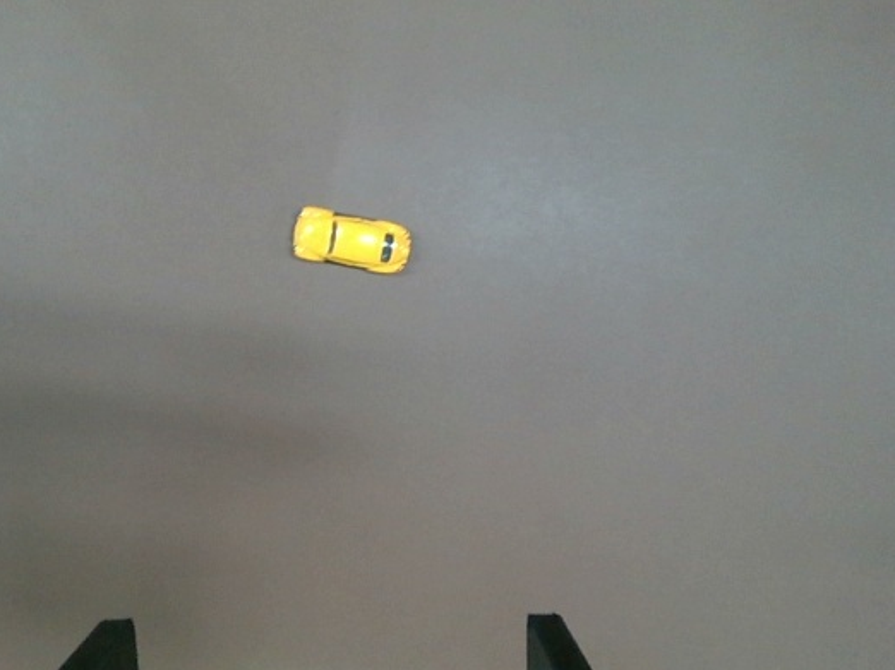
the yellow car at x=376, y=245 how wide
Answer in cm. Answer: It's about 4.2 cm across.
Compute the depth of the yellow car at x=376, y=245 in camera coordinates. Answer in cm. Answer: Maybe 58.2 cm.
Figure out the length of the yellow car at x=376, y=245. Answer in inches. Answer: Around 4.1 in, longest side.
